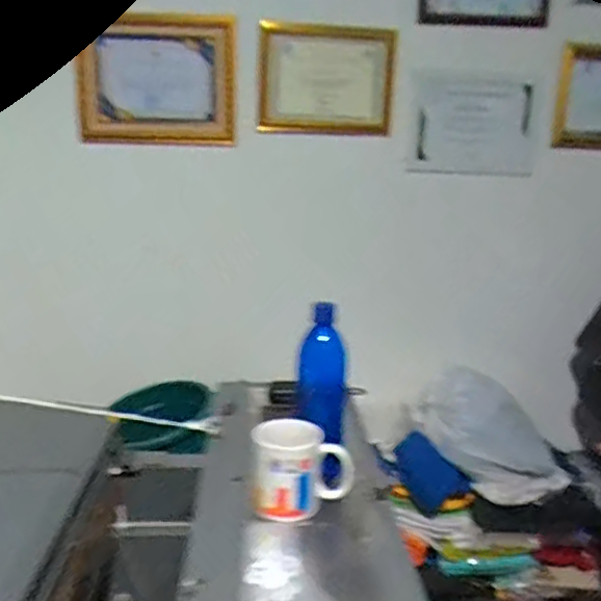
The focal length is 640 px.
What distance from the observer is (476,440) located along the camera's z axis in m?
1.55

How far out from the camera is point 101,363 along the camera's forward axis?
1781 millimetres

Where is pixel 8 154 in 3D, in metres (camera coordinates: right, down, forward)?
(-0.722, -0.361, 1.580)

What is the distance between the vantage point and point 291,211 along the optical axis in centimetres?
187.7

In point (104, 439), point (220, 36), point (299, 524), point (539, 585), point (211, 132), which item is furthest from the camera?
point (539, 585)

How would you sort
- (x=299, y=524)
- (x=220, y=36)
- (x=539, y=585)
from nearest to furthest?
(x=299, y=524), (x=220, y=36), (x=539, y=585)

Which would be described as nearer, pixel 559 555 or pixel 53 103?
pixel 53 103

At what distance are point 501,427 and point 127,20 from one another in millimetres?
1290

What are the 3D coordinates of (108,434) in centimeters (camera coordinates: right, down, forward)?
(-36.0, 25.1, 119.9)

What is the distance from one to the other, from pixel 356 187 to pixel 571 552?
1158 mm

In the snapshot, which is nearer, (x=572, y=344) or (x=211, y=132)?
(x=211, y=132)

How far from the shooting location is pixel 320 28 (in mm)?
1442

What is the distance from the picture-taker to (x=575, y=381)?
192.4 centimetres

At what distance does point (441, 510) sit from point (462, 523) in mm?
72

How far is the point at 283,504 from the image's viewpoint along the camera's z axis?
2.435ft

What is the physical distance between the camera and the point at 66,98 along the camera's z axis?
5.089 feet

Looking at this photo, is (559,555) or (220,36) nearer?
(220,36)

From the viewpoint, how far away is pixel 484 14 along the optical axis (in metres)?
1.29

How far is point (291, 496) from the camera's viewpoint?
739 mm

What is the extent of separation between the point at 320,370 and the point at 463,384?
960 millimetres

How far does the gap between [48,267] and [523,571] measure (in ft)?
4.99

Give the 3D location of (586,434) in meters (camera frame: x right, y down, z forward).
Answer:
(0.904, 0.422, 2.015)

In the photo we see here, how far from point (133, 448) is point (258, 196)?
88.4 cm
